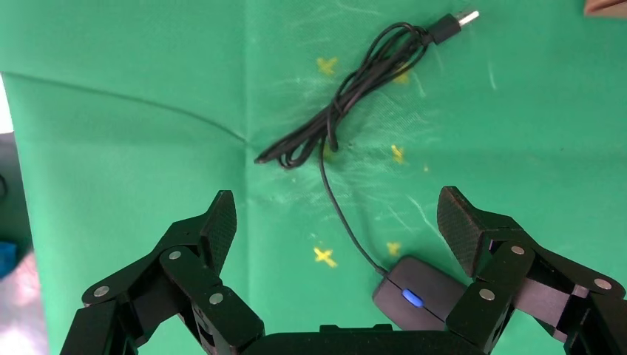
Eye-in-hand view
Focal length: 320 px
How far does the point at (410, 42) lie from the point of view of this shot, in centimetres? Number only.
23
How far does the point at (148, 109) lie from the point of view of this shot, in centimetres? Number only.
23
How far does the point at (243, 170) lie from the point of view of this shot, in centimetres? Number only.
24
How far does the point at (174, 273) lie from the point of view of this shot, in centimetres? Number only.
9
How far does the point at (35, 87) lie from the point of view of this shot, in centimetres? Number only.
22
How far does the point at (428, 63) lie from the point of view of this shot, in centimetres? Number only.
24
